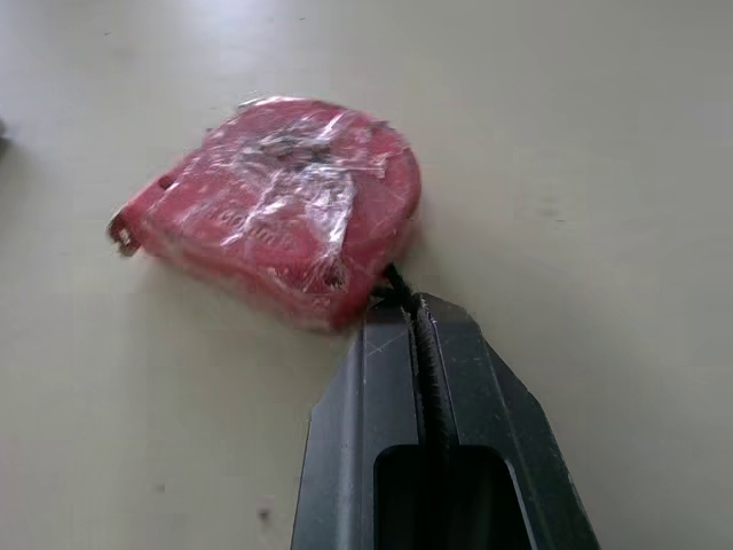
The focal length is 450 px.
[request] Tell me if pixel (221, 375) is farther away than pixel (346, 131). Write 1 for yes and 0 for no.
[reply] 0
[request] Tell me if pixel (242, 426) is farther away than pixel (444, 246). Write 1 for yes and 0 for no.
[reply] 0
[request] Depth to pixel (191, 172), please. (in centimetres) Digits only.
[reply] 10.7
[request] Quick sanity check: pixel (255, 313) more than 17 cm out from the camera? Write 1 for yes and 0 for no.
[reply] 0
[request] Need depth of pixel (360, 308) from the camera. (in centimetres) Digits only.
[reply] 9.3
